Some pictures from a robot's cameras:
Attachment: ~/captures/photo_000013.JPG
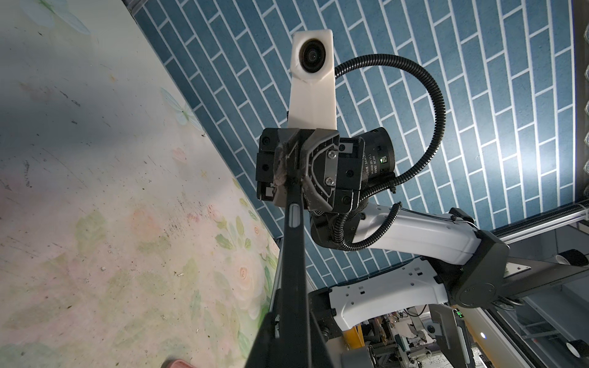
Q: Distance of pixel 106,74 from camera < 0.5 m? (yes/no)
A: yes
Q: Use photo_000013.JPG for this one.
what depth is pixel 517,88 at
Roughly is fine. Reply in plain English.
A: The depth of pixel 517,88 is 0.50 m.
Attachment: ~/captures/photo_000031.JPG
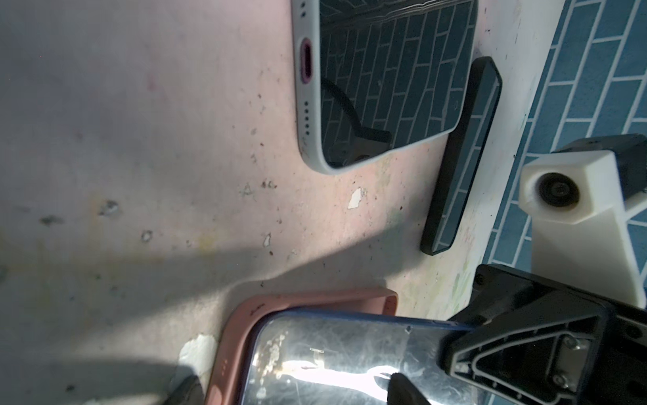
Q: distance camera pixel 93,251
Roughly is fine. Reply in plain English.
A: The range from the camera to pixel 93,251 is 0.06 m.
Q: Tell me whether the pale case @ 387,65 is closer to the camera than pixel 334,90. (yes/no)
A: no
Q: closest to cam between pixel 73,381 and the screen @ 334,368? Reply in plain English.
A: Pixel 73,381 and the screen @ 334,368 differ in depth, and the closer of them is pixel 73,381.
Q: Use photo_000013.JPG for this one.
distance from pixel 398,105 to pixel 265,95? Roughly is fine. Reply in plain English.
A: The vector from pixel 398,105 to pixel 265,95 has a length of 0.35 m.
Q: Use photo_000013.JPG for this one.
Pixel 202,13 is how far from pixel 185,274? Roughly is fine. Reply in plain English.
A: The direct distance between pixel 185,274 and pixel 202,13 works out to 0.57 m.
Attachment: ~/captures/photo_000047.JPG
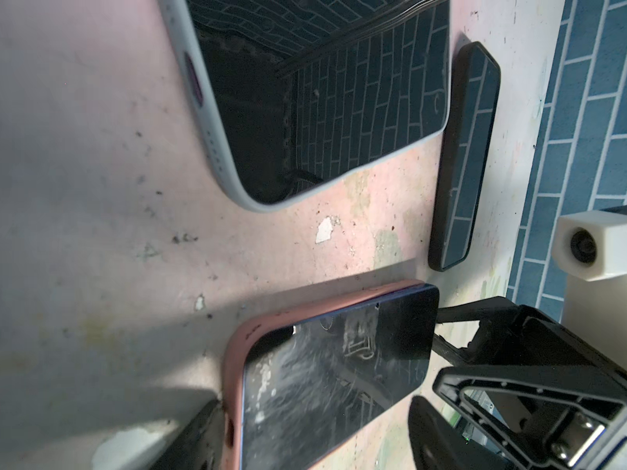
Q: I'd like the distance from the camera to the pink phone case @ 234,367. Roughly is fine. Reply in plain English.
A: The depth of the pink phone case @ 234,367 is 0.09 m.
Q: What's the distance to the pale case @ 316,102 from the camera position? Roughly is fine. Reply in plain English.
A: Seen from the camera, the pale case @ 316,102 lies at a depth of 0.09 m.
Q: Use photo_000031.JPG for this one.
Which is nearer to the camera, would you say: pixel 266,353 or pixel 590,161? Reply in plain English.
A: Comparing pixel 266,353 with pixel 590,161, the nearer to the camera is pixel 266,353.
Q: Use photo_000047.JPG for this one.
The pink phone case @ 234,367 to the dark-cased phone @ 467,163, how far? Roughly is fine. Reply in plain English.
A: The Euclidean distance from the pink phone case @ 234,367 to the dark-cased phone @ 467,163 measures 0.21 m.
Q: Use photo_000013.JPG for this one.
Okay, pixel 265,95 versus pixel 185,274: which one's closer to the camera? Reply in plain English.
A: The nearer to the camera, of pixel 265,95 and pixel 185,274, is pixel 185,274.
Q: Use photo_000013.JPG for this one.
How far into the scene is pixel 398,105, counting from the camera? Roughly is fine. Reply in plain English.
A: Pixel 398,105 is at a depth of 0.54 m.
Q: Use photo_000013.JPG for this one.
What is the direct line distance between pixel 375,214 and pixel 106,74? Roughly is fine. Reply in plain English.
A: From pixel 375,214 to pixel 106,74 it is 0.47 m.
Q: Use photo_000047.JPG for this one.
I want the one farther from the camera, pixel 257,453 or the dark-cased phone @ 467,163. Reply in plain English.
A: Of pixel 257,453 and the dark-cased phone @ 467,163, the camera is farther from the dark-cased phone @ 467,163.
